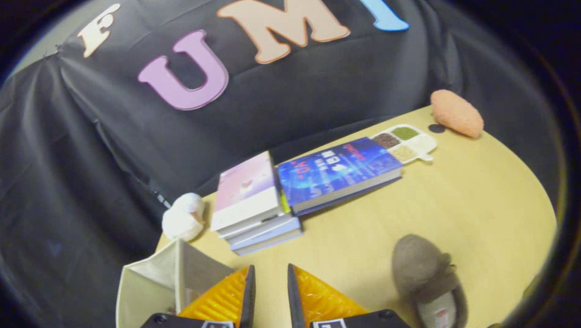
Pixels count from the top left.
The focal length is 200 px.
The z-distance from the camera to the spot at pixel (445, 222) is 11.2 inches.
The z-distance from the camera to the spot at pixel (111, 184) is 23.3 inches.
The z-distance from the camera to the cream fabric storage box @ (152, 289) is 11.1 inches.
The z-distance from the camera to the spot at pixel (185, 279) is 8.0 inches.
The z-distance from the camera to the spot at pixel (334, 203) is 16.3 inches.
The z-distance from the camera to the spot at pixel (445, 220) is 11.3 inches.
